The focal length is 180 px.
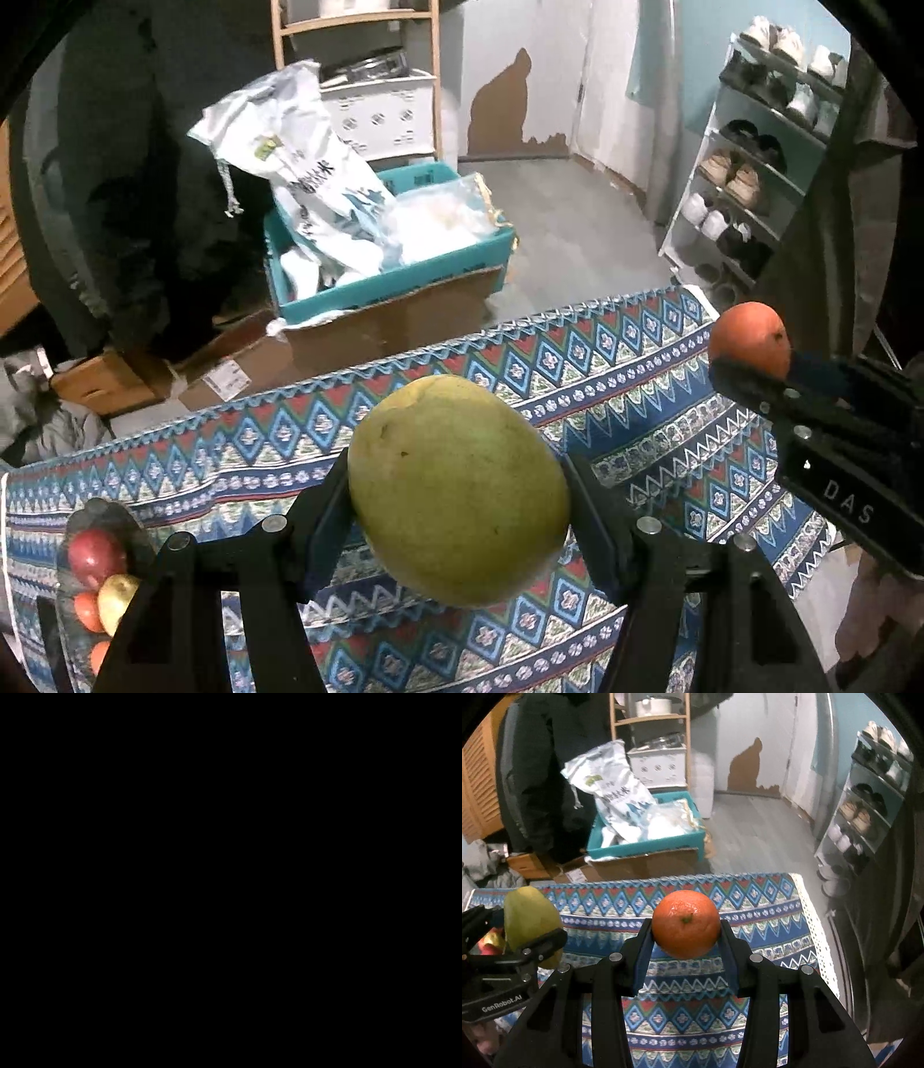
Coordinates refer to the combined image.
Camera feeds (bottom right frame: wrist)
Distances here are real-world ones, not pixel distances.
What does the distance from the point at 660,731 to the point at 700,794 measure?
18.92 inches

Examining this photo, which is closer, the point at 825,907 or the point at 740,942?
the point at 740,942

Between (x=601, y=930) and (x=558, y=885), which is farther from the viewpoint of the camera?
(x=558, y=885)

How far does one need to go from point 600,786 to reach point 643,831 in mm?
196

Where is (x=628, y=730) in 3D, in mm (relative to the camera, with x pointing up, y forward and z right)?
(720, 606, -275)

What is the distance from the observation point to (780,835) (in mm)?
1089

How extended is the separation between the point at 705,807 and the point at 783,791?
3.238ft

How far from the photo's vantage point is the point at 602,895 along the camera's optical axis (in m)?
0.328

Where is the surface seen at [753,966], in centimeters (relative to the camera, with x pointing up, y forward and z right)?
(-3.7, 6.6, 3.0)

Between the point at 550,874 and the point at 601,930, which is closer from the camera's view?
the point at 601,930

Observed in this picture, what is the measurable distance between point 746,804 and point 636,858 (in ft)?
4.033

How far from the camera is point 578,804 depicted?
44.1 centimetres

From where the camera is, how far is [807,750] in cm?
93.6

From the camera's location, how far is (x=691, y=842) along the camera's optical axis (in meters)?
0.503

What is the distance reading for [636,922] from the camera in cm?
30.8

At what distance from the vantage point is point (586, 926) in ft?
0.974

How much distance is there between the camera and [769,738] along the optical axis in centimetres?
103.6

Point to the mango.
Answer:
[529, 918]
